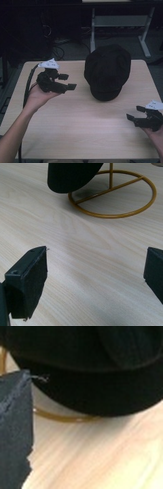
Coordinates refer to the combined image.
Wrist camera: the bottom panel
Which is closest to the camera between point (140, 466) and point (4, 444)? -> point (4, 444)
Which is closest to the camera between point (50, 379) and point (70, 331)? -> point (70, 331)
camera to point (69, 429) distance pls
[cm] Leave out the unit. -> 35
